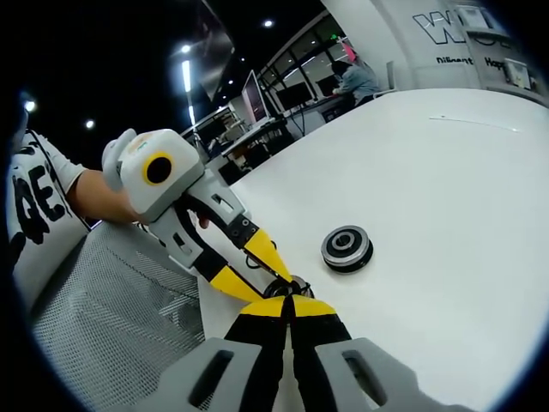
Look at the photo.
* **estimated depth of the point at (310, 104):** 236 centimeters
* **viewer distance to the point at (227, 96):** 394 centimeters
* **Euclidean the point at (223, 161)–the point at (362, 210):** 364 centimeters
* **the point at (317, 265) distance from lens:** 16 centimeters
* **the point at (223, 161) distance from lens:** 345 centimeters
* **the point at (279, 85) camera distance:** 375 centimeters
